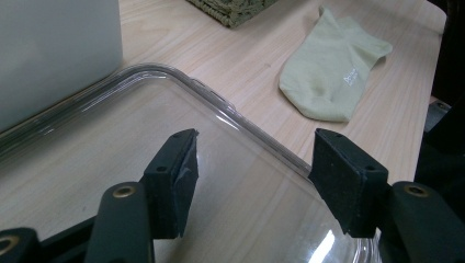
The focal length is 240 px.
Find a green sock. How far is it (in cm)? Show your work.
Position in the image: (330, 71)
Edges: (298, 49), (365, 89)
Span in pixels = sqrt((365 - 298)^2 + (89 - 49)^2) = 78 px
Real span ≈ 7.6 cm
Depth = focal length * real span / span in pixels = 240 * 7.6 / 78 = 23.4 cm
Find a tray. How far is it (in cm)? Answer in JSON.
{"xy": [111, 125], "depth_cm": 14.6}
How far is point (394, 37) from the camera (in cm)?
30.8
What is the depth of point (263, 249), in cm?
13.0
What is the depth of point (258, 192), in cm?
14.7
